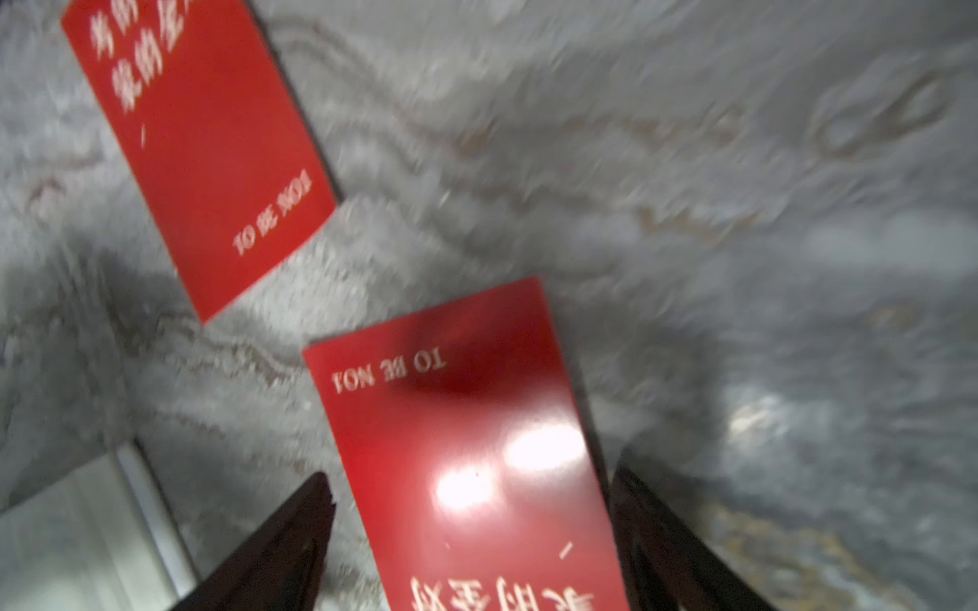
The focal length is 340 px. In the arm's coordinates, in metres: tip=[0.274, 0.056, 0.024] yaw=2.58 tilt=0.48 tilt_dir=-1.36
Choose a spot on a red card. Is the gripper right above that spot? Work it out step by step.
Red card: pixel (446, 395)
Where the gripper would land: (493, 461)
Gap right in the image: about -0.016 m
Gap up in the image: about 0.018 m
Image right, in the arm's axes = (cos(yaw), sin(yaw)) = (cos(2.58), sin(2.58)) = (-0.846, 0.533)
Image up, in the arm's axes = (-sin(yaw), cos(yaw)) = (-0.533, -0.846)
Move = gap right * image right + gap up * image up = -0.016 * (-0.846, 0.533) + 0.018 * (-0.533, -0.846) = (0.004, -0.024) m
New position = tip + move = (0.274, 0.056) + (0.004, -0.024) = (0.278, 0.032) m
Distance to move = sqrt(0.004^2 + (-0.024)^2) = 0.024 m
Lined up (within 0.02 m)? 0.024 >= 0.02, so no
